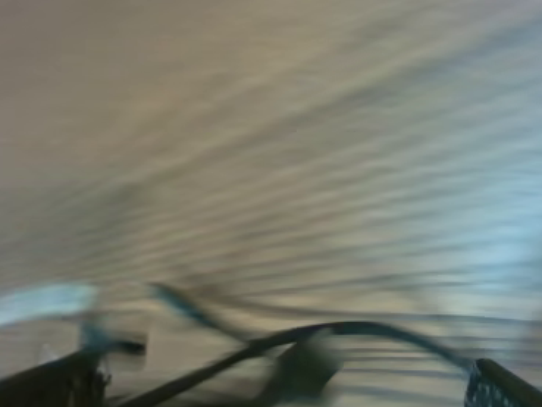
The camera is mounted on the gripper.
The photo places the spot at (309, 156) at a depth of 0.228 m.
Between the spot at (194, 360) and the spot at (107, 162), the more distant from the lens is the spot at (107, 162).
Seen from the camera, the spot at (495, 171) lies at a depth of 0.180 m.
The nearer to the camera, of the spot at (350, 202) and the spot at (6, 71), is the spot at (350, 202).
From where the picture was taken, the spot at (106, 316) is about 0.292 m away.
